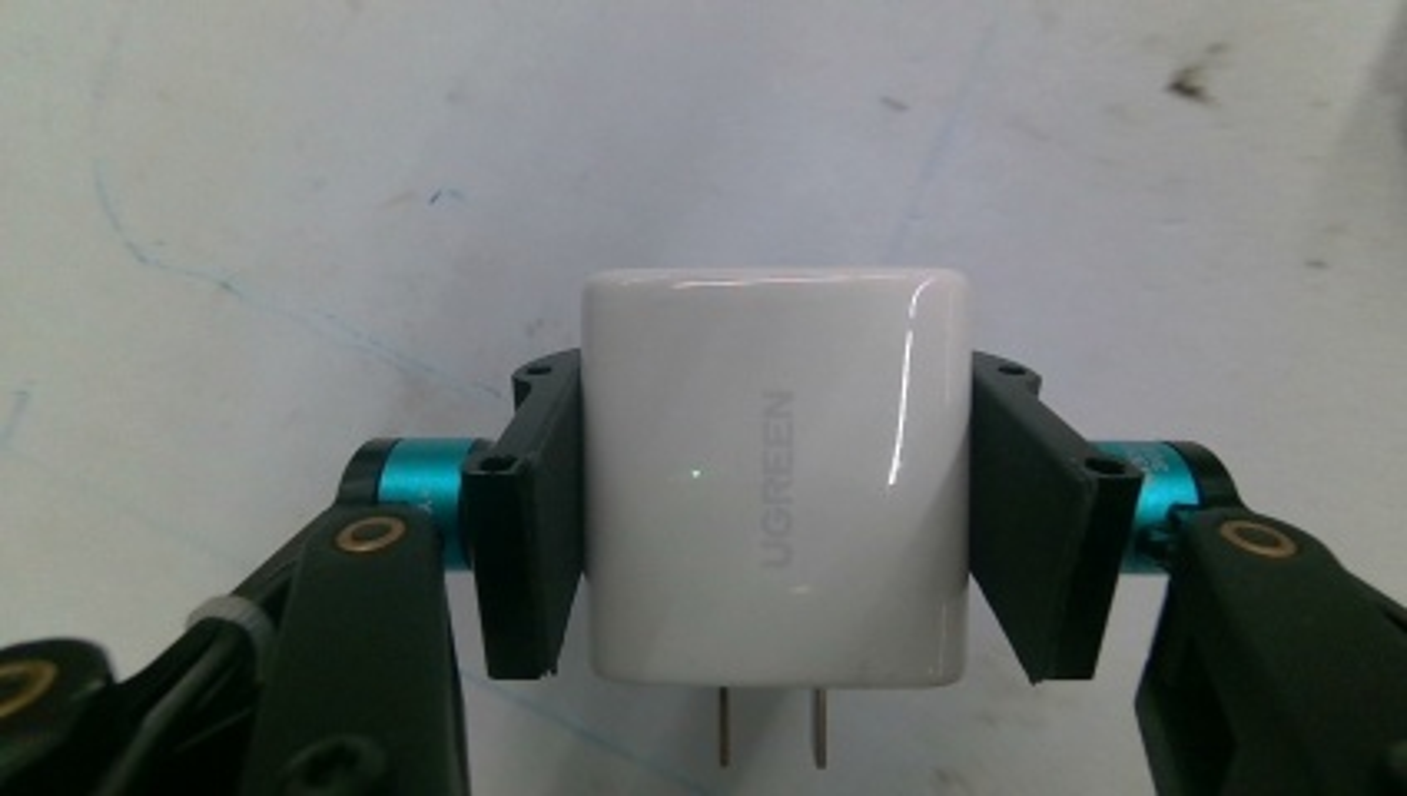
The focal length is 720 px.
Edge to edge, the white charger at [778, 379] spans 4.6 centimeters.
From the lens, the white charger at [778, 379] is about 8.6 centimeters away.
